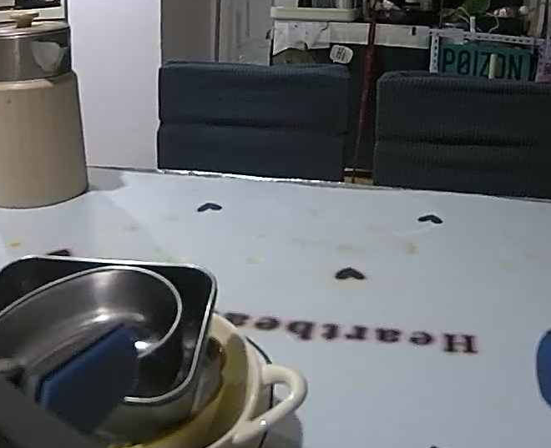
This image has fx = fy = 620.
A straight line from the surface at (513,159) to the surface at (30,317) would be 37in long.
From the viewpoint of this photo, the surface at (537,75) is 79in away.
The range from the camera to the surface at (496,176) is 42in.
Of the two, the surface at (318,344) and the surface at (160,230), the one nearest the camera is the surface at (318,344).
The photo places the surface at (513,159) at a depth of 41in.
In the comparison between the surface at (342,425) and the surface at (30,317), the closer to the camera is the surface at (30,317).
